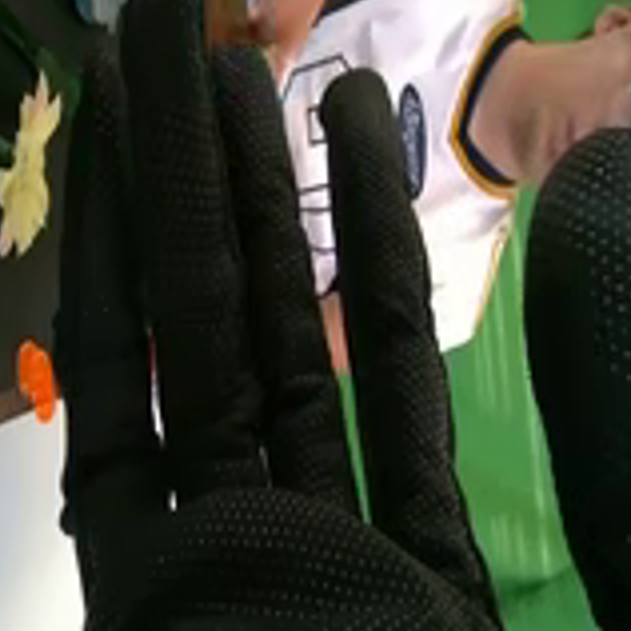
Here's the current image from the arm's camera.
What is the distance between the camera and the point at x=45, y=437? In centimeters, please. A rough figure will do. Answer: 19 centimeters from the camera.
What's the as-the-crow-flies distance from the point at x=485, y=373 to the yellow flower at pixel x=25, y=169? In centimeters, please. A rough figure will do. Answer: Looks like 130 centimeters.
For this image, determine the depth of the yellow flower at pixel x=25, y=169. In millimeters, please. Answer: Somewhere near 176 millimeters.
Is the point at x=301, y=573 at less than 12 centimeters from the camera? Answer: Yes
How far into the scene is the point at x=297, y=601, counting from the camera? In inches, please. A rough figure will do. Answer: Looks like 3 inches.
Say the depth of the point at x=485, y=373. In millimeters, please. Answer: 1327 millimeters or so.
